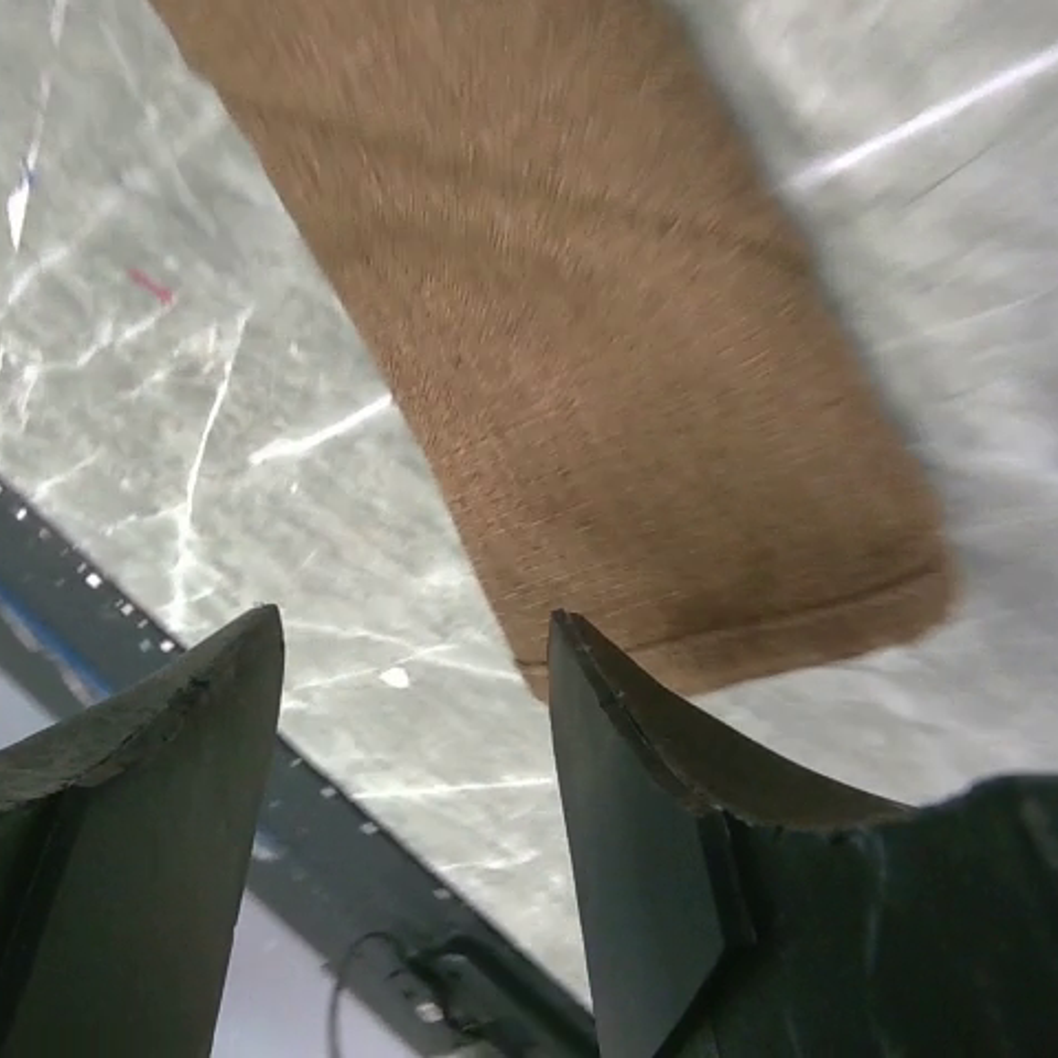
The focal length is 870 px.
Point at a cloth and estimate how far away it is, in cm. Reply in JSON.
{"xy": [521, 186], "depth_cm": 16.4}
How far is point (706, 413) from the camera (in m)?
0.17
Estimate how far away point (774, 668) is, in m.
0.19
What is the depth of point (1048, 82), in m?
0.13
